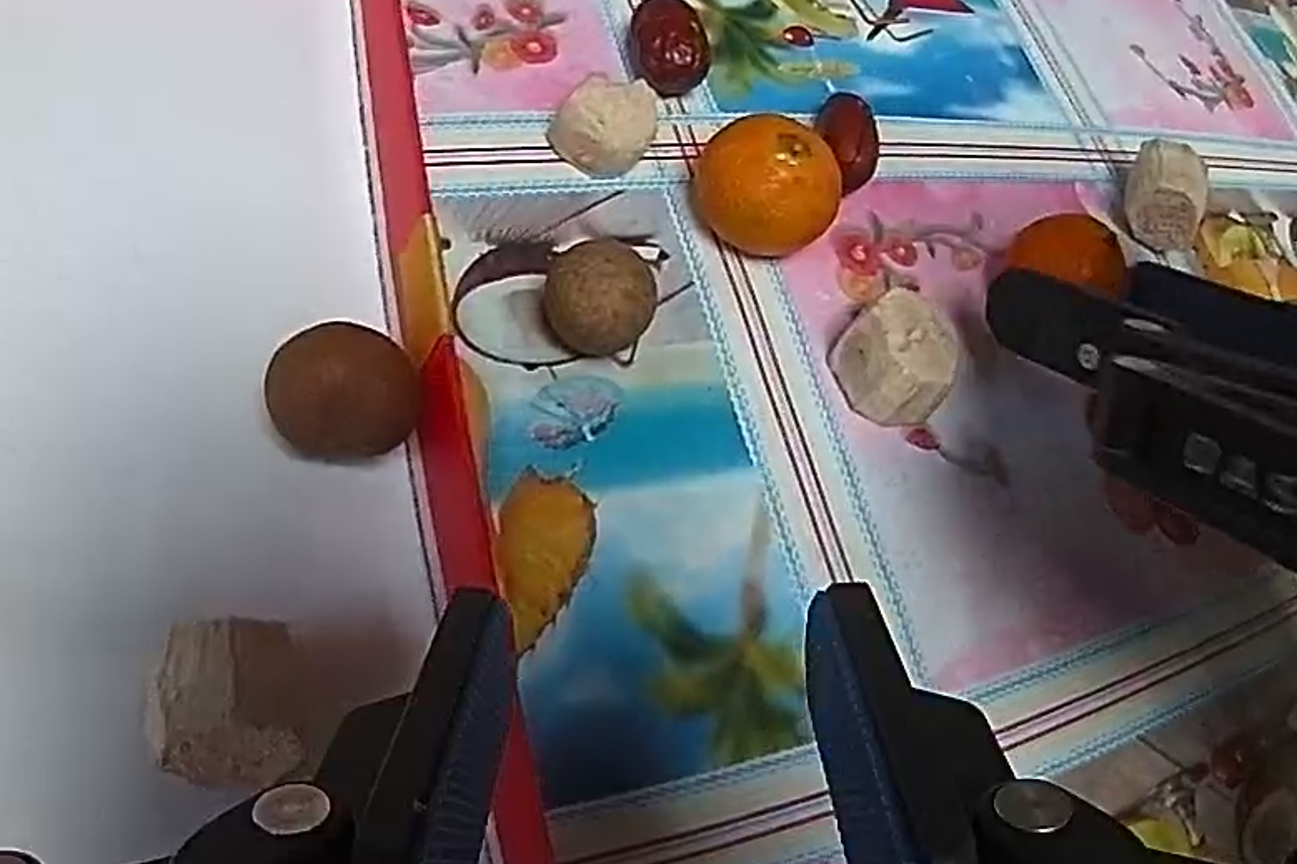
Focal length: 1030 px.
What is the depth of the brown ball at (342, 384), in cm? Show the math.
Actual span ≈ 2.3 cm
Opposite edges: (342, 322), (342, 458)
Apparent span = 458 − 322 = 136 px
Depth = focal length × actual span ÷ apparent span = 1030 × 2.3 ÷ 136 = 17.4 cm
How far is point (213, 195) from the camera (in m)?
0.193
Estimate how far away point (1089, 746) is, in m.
0.197
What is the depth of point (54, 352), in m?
0.166
